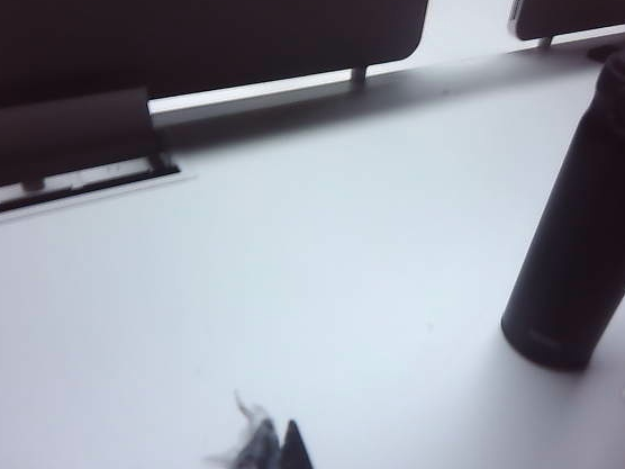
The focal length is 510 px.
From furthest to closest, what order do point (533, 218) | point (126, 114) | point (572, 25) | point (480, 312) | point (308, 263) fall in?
point (572, 25), point (126, 114), point (533, 218), point (308, 263), point (480, 312)

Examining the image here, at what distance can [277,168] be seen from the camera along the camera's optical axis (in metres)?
0.55

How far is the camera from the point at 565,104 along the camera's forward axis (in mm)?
721

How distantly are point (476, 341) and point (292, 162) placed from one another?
28.5cm

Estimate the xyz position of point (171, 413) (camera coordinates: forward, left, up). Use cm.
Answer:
(31.6, 8.6, -11.0)

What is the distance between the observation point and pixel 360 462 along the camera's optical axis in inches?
11.61

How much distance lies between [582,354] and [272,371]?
0.21m

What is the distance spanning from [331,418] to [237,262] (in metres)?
0.16

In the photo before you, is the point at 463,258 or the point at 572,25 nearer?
the point at 463,258

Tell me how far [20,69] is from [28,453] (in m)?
0.39

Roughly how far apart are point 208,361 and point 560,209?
0.25 m

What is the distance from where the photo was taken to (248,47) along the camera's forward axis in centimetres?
62.1

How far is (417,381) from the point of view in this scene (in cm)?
34.0

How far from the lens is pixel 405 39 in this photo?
726 mm

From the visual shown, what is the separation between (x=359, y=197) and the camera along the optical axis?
0.51 meters

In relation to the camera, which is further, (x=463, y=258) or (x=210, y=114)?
(x=210, y=114)

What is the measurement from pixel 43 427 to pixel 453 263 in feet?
1.06

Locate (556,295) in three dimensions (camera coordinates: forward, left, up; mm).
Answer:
(333, -161, -40)

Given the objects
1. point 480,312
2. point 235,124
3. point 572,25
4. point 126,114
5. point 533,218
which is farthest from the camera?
point 572,25

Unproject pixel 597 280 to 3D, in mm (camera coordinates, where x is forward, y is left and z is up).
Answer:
(313, -177, -29)

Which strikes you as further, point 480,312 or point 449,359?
point 480,312

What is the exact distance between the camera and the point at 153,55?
1.880ft

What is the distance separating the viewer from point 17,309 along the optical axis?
379 mm
